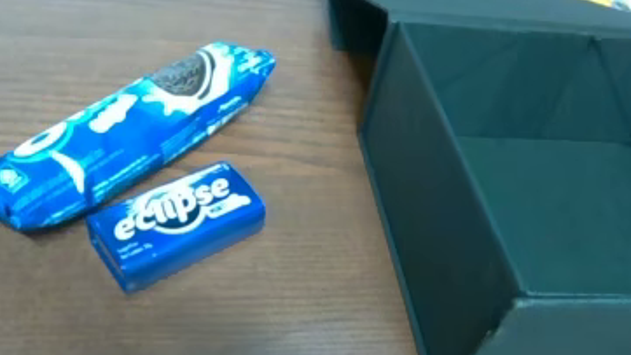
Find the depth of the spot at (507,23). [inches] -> approximately 13.0 inches
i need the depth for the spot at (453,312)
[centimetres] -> approximately 23.1 centimetres
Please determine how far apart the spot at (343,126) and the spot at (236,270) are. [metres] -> approximately 0.136 metres
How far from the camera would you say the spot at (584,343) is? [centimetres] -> approximately 21.2 centimetres
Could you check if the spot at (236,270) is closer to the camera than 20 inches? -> yes
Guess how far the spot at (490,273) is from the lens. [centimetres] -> approximately 20.6 centimetres
